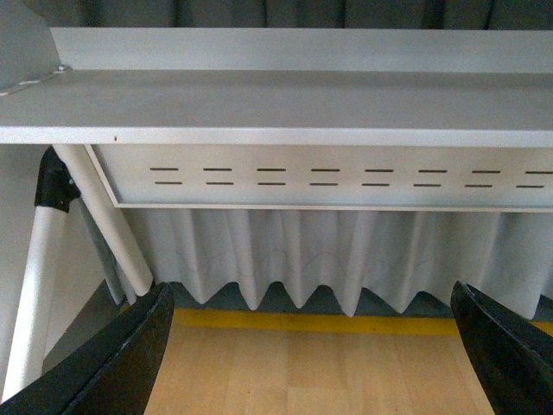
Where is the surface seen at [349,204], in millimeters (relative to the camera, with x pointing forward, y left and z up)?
(578, -123, 13)

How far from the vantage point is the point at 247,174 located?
537 millimetres

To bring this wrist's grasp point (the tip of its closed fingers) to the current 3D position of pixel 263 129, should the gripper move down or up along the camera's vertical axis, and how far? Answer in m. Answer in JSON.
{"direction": "up", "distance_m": 0.107}

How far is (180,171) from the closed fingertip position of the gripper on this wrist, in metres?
0.463

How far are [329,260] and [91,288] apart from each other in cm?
49.1

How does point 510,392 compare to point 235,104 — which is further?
point 235,104

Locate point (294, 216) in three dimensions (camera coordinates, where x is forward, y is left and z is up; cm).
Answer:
(63.4, -3.3, -0.7)

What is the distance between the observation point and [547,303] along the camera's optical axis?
29.60 inches

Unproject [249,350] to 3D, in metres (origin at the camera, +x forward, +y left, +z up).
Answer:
(0.753, 0.059, -0.302)

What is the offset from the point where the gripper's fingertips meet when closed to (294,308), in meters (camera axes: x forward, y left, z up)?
(0.727, -0.034, -0.209)

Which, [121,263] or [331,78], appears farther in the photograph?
[121,263]

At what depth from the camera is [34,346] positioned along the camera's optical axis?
423mm

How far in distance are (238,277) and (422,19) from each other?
591 millimetres

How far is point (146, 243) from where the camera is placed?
73.6cm

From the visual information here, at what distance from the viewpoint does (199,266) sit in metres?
0.742

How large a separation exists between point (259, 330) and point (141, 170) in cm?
46.9

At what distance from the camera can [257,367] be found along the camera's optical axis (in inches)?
28.17

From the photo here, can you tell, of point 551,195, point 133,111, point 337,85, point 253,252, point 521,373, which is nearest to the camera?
point 521,373

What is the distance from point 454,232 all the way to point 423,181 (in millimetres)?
209

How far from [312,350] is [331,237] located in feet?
0.849

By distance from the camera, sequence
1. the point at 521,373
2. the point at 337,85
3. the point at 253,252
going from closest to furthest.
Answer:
the point at 521,373, the point at 337,85, the point at 253,252

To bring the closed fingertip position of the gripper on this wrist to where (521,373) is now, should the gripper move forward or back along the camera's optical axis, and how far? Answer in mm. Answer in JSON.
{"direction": "back", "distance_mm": 28}

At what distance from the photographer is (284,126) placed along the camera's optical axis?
13.96 inches

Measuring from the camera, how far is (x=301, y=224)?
2.214 feet

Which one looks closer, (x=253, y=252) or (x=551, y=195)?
(x=551, y=195)

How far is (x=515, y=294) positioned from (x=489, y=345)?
77.1 cm

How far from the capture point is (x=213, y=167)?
1.713 feet
